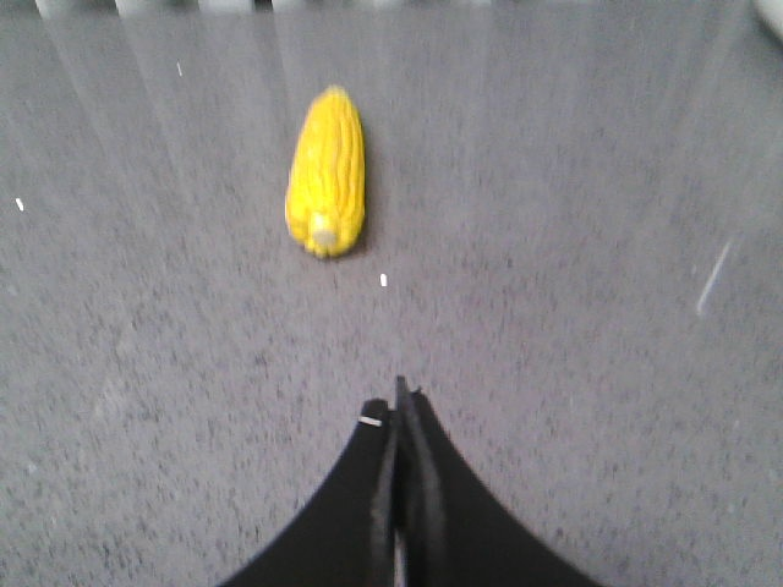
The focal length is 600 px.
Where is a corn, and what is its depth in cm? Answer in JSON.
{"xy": [324, 198], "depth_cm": 37.1}
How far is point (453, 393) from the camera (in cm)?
32.6
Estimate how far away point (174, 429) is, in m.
0.314
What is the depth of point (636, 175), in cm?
45.1
